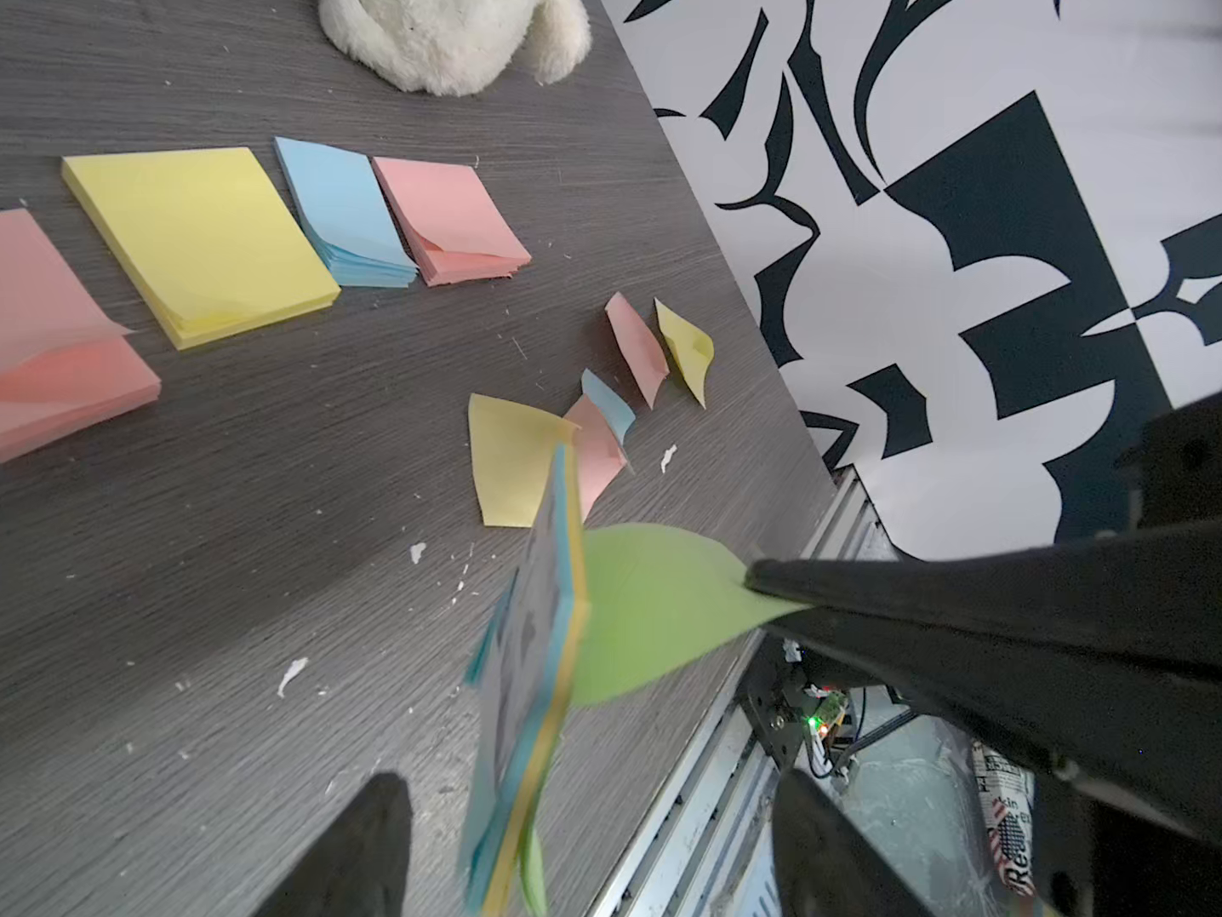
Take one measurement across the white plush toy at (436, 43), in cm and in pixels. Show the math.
True size ≈ 16.5 cm
Edges: (334, 43), (590, 43)
Size in the image = 590 - 334 = 256 px
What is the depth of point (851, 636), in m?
0.103
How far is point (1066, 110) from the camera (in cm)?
51.2
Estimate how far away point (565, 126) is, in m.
0.500
